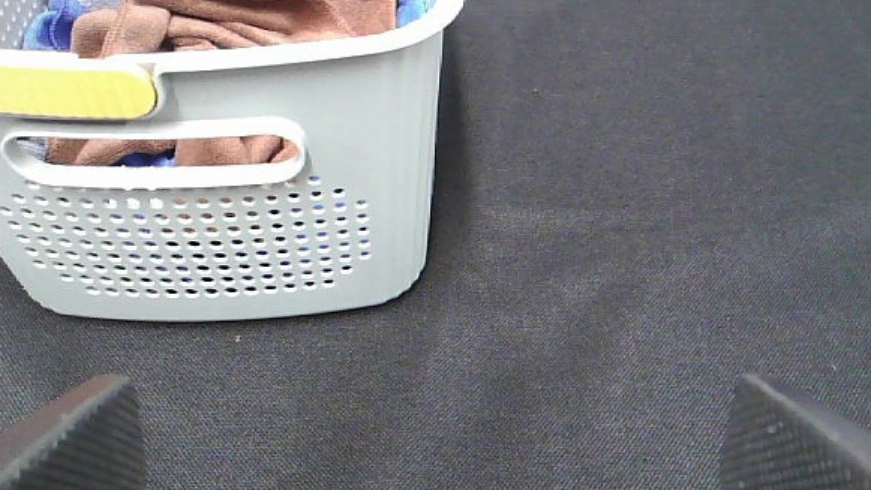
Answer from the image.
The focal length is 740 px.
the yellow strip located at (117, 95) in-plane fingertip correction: left: 11.4 centimeters and up: 2.4 centimeters
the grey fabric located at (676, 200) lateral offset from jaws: right: 16.6 centimeters
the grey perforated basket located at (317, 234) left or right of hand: left
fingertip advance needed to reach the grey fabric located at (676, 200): 36.8 centimeters
